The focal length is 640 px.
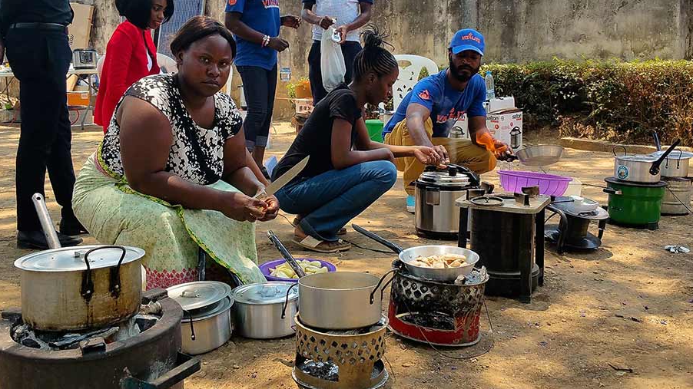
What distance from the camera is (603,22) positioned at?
34.3 feet

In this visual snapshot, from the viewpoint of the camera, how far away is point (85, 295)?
1712mm

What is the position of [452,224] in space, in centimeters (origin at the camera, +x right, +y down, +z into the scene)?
(72, 20, 436)

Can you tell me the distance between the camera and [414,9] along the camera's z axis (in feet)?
39.5

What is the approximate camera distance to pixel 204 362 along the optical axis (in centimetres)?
257

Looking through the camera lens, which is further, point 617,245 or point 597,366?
point 617,245

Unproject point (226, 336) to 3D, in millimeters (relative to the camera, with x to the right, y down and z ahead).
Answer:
(-506, 598, 2705)

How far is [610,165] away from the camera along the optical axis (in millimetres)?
7529

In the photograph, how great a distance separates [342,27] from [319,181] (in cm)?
232

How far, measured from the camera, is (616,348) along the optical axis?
2746 millimetres

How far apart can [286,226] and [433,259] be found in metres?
2.18

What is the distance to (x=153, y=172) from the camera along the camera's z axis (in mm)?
2743

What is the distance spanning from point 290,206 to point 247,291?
1.42 m

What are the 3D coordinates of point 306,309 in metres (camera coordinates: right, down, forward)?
(-0.14, 0.41, 2.30)

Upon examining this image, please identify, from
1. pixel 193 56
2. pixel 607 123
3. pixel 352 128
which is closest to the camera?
pixel 193 56

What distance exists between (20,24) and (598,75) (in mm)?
7664

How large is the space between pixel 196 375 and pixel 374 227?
8.22ft

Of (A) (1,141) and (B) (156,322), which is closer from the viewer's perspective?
(B) (156,322)

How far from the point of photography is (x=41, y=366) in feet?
5.33

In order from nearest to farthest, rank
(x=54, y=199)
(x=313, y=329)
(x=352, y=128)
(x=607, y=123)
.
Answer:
(x=313, y=329)
(x=352, y=128)
(x=54, y=199)
(x=607, y=123)

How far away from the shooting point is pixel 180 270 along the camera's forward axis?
2.84m

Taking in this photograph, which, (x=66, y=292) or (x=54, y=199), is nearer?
(x=66, y=292)

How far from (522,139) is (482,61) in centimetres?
254
